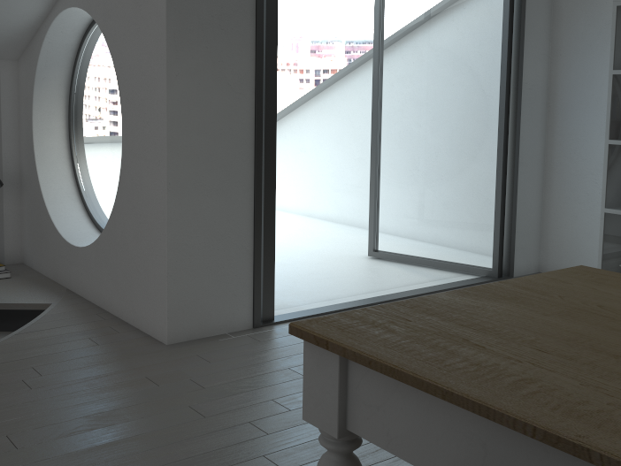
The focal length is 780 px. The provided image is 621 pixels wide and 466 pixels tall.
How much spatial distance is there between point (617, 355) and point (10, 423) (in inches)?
91.9

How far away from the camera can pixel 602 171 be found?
5319mm

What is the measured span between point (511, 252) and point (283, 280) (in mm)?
1599

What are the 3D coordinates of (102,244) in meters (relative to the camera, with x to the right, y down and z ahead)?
(-1.21, 0.07, 4.49)

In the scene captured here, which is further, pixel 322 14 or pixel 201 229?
pixel 322 14

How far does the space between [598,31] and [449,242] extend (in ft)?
70.5

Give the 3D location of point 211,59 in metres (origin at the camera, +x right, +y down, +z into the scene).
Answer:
(-0.49, -0.87, 3.86)

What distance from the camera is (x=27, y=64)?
527 cm

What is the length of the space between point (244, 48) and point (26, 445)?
2.17 m

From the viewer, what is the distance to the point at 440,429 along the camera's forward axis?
4.51 feet

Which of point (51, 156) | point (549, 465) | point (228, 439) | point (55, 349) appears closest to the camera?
point (549, 465)

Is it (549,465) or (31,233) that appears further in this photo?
(31,233)

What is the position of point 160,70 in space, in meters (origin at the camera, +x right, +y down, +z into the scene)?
(-0.73, -0.79, 3.75)

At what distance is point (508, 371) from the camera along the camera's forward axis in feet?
4.51

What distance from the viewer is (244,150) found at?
160 inches

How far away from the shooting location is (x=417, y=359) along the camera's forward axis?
1421 mm

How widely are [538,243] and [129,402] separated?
3513 mm

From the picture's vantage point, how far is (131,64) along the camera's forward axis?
400 cm

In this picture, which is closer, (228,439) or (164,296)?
(228,439)

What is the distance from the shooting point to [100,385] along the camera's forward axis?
3.40 metres

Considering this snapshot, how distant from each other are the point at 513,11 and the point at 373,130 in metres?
1.33

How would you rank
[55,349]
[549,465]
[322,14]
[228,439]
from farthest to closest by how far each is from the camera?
[322,14] → [55,349] → [228,439] → [549,465]

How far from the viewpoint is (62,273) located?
5.05m
